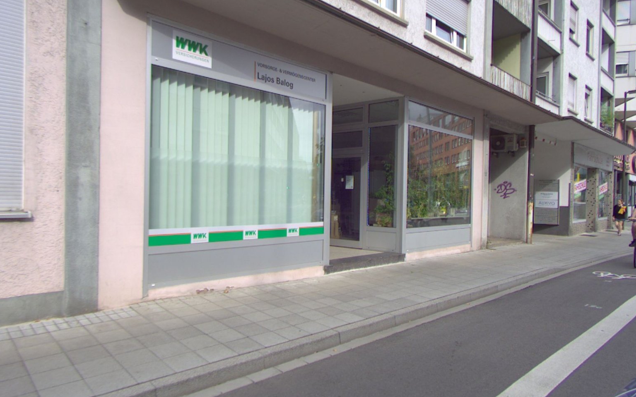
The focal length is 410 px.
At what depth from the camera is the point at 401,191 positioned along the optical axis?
8.87 meters

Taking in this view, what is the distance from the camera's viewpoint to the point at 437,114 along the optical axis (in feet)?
31.8

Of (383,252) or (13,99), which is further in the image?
(383,252)

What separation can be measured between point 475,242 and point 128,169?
916cm

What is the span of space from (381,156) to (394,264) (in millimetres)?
3905

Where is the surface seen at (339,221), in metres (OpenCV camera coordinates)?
(0.58, 0.60, 11.56)

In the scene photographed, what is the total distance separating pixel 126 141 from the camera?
468 cm

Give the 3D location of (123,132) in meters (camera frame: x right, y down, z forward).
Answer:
(-2.28, -0.74, 4.66)

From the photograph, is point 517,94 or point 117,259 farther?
point 517,94

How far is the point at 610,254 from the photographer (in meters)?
12.3

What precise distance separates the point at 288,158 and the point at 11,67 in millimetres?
3873

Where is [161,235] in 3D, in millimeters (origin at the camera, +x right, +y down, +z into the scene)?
(-1963, 443, 5022)

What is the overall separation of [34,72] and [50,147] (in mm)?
739

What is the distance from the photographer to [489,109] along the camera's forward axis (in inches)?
455

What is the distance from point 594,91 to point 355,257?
17844 mm

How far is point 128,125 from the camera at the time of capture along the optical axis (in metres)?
4.71

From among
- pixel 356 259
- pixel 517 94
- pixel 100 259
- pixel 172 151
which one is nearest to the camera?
pixel 100 259

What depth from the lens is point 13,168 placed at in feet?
13.2

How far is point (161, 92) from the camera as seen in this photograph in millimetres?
5090

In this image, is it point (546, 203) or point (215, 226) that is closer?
point (215, 226)

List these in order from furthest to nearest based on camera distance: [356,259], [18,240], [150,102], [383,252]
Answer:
[383,252] > [356,259] > [150,102] > [18,240]

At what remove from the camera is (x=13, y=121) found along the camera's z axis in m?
4.01

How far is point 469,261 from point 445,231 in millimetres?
1265
